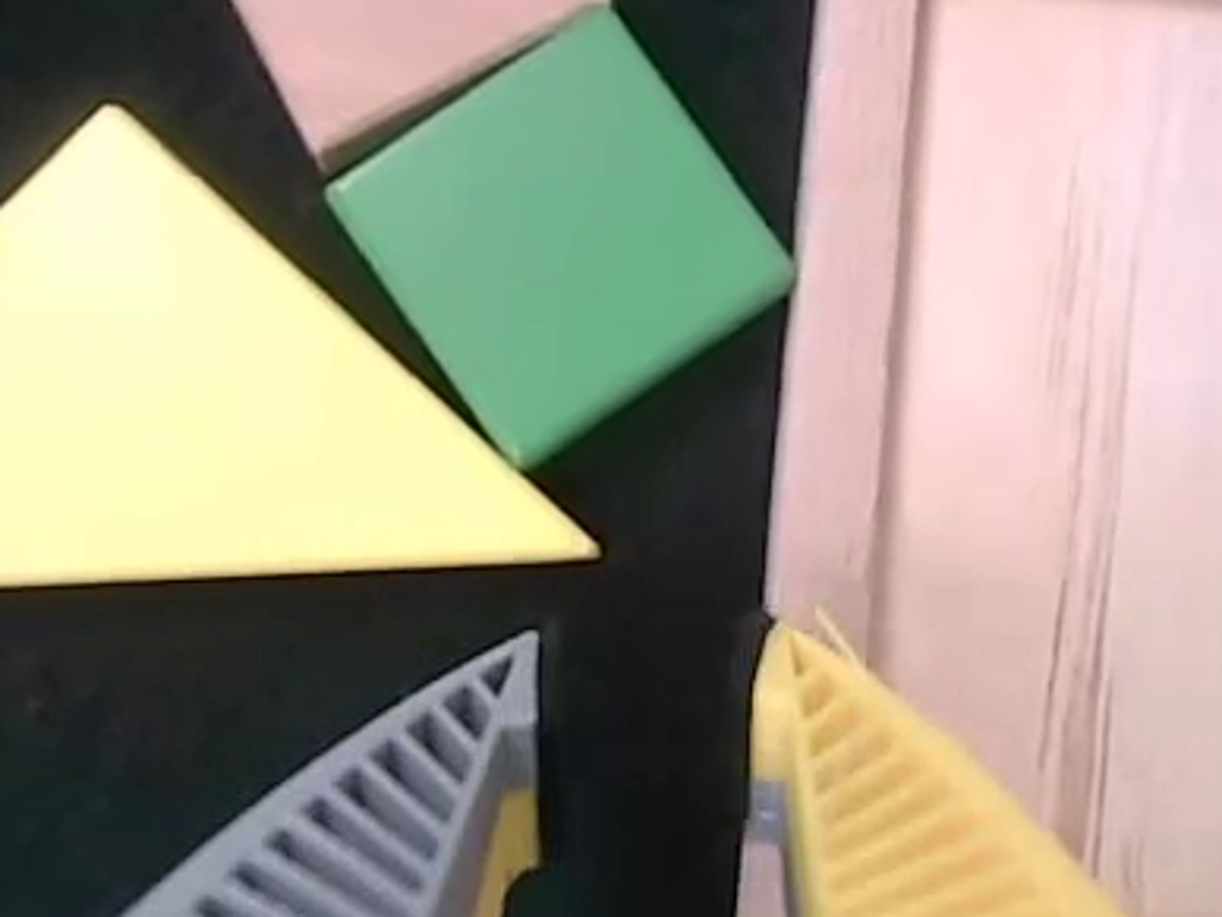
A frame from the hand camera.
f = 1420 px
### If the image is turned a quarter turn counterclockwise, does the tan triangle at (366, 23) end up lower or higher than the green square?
lower

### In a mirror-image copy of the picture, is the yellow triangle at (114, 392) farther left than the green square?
no

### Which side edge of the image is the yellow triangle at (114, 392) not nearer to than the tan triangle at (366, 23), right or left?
right

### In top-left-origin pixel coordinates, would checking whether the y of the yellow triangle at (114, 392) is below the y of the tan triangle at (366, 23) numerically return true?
no

